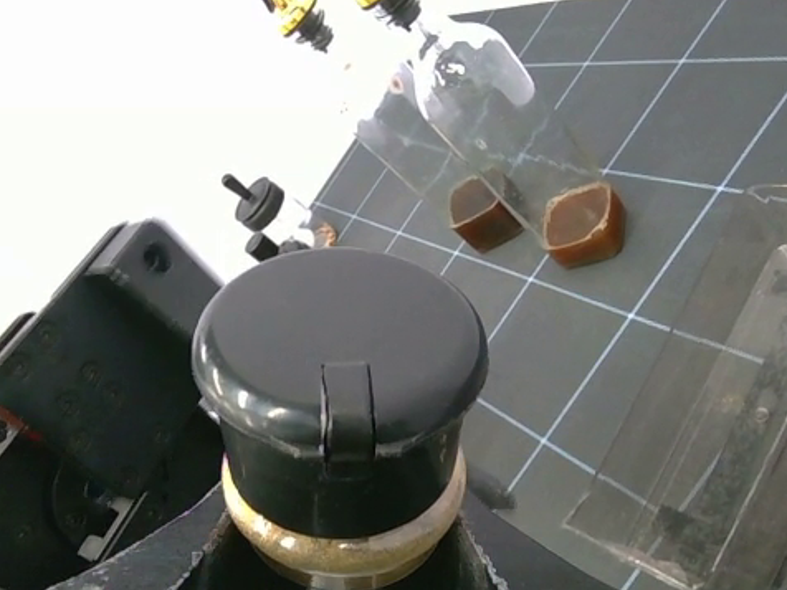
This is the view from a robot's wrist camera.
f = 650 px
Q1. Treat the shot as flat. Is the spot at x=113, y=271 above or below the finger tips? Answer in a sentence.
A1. The spot at x=113, y=271 appears above the finger tips in the shot.

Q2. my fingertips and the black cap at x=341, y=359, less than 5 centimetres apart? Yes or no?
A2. No

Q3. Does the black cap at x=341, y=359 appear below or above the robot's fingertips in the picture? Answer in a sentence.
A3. In the picture, the black cap at x=341, y=359 is above the robot's fingertips.

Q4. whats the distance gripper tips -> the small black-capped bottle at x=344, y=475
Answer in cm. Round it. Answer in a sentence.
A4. I'd put it at 7 centimetres.

